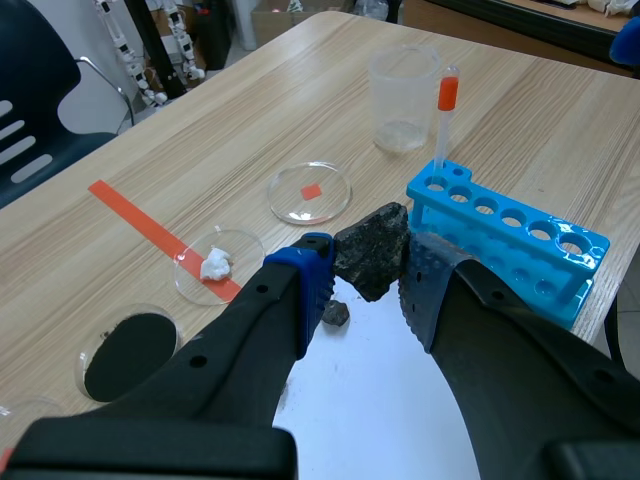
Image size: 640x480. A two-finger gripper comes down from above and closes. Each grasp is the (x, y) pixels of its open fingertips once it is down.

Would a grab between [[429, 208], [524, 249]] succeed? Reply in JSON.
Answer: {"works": false, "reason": "too_narrow"}

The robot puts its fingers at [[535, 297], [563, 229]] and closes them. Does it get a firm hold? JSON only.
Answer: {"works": false, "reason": "off_balance"}

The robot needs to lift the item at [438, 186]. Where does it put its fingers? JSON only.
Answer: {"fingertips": [[428, 111], [457, 120]]}

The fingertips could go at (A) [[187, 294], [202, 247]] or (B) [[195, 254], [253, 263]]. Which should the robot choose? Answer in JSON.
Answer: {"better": "B", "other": "misses"}

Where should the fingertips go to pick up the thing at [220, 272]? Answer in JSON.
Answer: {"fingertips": [[190, 283], [242, 256]]}

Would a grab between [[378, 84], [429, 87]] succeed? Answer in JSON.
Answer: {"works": false, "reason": "too_narrow"}

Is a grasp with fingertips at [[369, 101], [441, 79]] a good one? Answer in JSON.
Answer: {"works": true}

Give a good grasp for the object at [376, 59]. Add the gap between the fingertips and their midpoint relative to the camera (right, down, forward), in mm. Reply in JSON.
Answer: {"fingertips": [[363, 87], [443, 86]], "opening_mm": 90, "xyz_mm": [90, -184, 446]}

